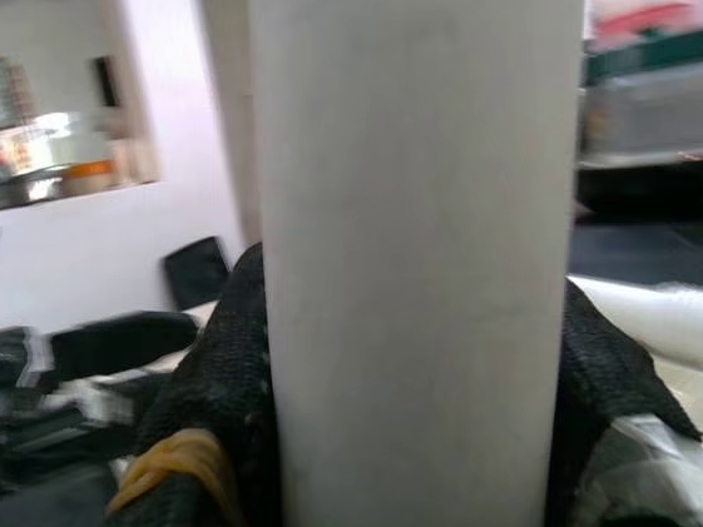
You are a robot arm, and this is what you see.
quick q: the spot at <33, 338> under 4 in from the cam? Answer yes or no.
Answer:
no
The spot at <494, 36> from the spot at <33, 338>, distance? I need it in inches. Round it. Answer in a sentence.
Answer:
From the spot at <494, 36> to the spot at <33, 338> it is 9 in.
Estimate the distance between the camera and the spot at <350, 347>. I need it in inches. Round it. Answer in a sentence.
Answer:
From the viewpoint of this photo, the spot at <350, 347> is 2 in away.
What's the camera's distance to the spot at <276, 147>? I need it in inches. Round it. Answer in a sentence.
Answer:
Relative to the camera, the spot at <276, 147> sits at a depth of 2 in.
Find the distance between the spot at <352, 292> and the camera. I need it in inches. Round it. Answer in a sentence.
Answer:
Relative to the camera, the spot at <352, 292> sits at a depth of 2 in.
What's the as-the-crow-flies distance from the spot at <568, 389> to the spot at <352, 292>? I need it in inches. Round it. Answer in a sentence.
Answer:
The vector from the spot at <568, 389> to the spot at <352, 292> has a length of 1 in.
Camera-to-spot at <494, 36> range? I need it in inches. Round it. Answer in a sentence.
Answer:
Along the camera's viewing axis, the spot at <494, 36> is 2 in out.
